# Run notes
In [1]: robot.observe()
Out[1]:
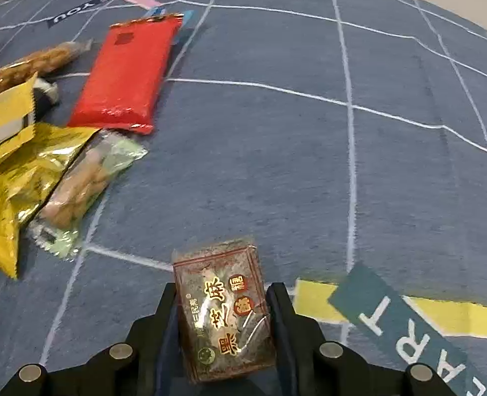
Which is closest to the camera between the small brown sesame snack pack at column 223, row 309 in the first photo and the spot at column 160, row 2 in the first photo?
The small brown sesame snack pack at column 223, row 309 in the first photo
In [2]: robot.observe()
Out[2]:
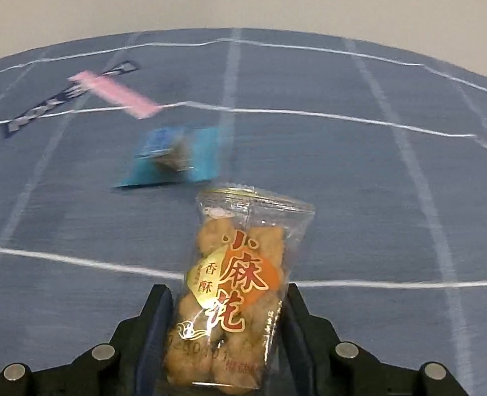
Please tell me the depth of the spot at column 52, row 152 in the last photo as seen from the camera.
184 mm
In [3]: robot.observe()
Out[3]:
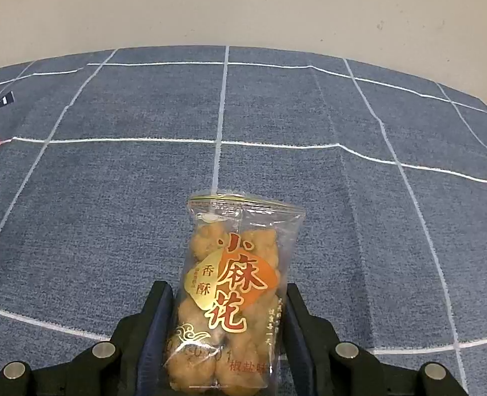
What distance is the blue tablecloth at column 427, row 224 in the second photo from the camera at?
153 mm
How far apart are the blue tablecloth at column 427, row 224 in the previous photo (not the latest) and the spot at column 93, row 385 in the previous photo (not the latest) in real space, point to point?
173 mm
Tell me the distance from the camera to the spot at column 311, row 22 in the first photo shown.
244 mm
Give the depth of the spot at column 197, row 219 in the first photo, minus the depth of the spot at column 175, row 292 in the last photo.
20 mm
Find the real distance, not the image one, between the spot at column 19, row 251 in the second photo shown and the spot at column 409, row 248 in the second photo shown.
210 mm
